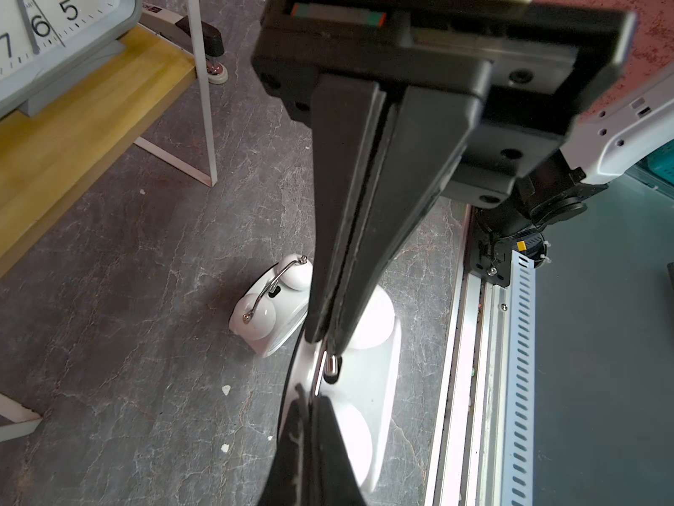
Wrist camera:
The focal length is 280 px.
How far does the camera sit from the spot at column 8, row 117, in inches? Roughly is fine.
6 inches

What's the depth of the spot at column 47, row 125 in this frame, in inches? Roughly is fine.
6 inches

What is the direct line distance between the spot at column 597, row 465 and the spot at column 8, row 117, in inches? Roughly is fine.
26 inches

